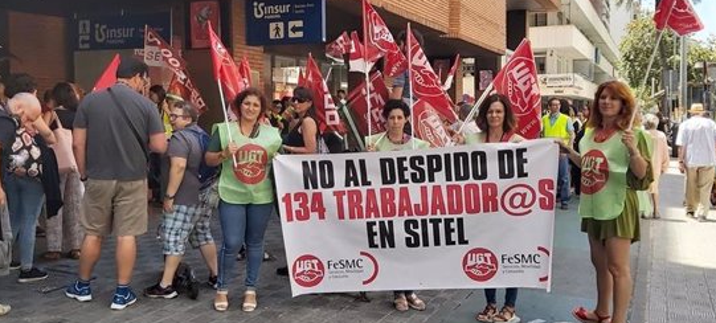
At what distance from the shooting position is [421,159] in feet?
17.6

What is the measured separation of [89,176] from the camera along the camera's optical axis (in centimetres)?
538

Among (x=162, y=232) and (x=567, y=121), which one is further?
(x=567, y=121)

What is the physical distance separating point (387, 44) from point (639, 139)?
247cm

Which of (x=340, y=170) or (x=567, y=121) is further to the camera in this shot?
(x=567, y=121)

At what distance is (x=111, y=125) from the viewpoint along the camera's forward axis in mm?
5289

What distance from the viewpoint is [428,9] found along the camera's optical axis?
48.1 feet

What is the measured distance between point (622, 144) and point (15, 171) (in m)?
4.79

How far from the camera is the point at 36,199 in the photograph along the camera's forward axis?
640 centimetres

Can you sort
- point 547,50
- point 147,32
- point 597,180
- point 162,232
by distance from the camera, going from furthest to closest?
point 547,50, point 147,32, point 162,232, point 597,180

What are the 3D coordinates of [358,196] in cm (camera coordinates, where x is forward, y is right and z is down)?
(545, 0, 26)

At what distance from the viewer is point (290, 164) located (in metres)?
5.43

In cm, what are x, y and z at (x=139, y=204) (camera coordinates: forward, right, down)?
(549, -165, 33)

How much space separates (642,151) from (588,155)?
1.08 ft

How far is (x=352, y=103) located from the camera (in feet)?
23.3

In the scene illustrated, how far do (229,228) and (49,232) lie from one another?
2.72 meters

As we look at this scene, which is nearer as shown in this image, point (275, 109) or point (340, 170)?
point (340, 170)

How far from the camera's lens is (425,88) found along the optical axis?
20.3ft

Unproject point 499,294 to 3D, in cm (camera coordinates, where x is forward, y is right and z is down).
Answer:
(626, 119, 112)

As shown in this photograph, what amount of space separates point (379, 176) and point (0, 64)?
9.28 meters

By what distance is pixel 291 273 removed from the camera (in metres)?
5.50

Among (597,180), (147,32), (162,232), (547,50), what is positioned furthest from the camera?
(547,50)

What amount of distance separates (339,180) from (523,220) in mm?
1358
